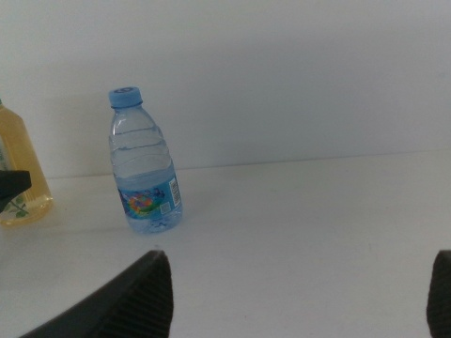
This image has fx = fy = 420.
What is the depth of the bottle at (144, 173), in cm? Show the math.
Physical size ≈ 16.9 cm
Endpoints: (123, 87), (159, 231)
Size in pixels = √((159 − 123)² + (231 − 87)²) = 148 px
Depth = focal length × physical size / size in pixels = 420 × 16.9 / 148 = 48.0 cm
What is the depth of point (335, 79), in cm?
60.0
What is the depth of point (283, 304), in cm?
37.4
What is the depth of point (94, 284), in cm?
42.7
